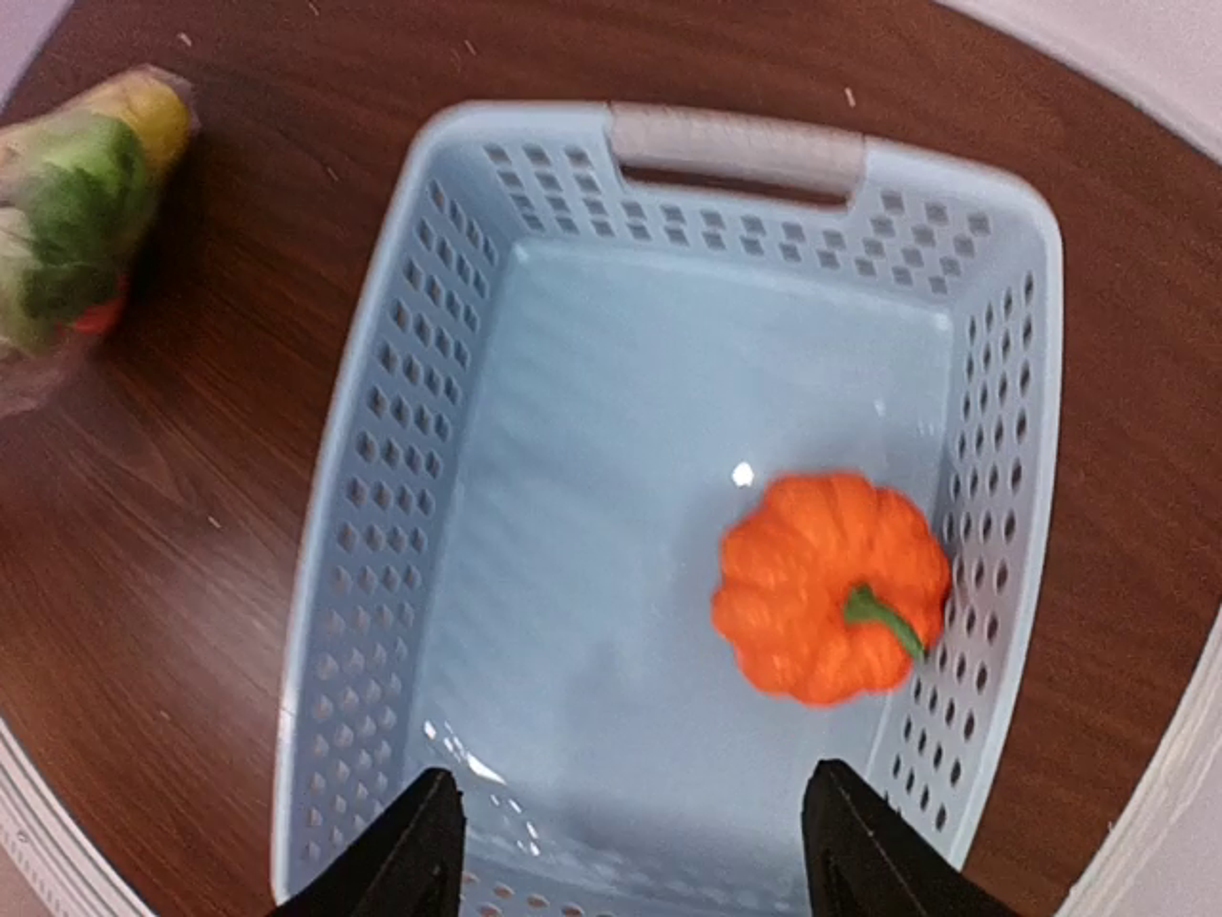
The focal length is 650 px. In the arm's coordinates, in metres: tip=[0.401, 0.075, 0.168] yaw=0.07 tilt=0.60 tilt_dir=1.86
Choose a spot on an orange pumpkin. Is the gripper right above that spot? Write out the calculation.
Orange pumpkin: at (829, 600)
Going straight down, the gripper lands at: (688, 662)
Error right in the picture: about 0.047 m
Error up in the picture: about 0.026 m
Picture right, in the arm's axes = (cos(yaw), sin(yaw)) = (cos(0.07), sin(0.07)) = (0.998, 0.070)
Picture up, in the arm's axes = (-sin(yaw), cos(yaw)) = (-0.070, 0.998)
Move = error right * picture right + error up * picture up = 0.047 * (0.998, 0.070) + 0.026 * (-0.070, 0.998) = (0.045, 0.029) m
Goal = tip + move = (0.401, 0.075) + (0.045, 0.029) = (0.446, 0.104) m
Distance to move = sqrt(0.045^2 + 0.029^2) = 0.054 m
Lined up (within 0.02 m)? 0.054 >= 0.02, so no
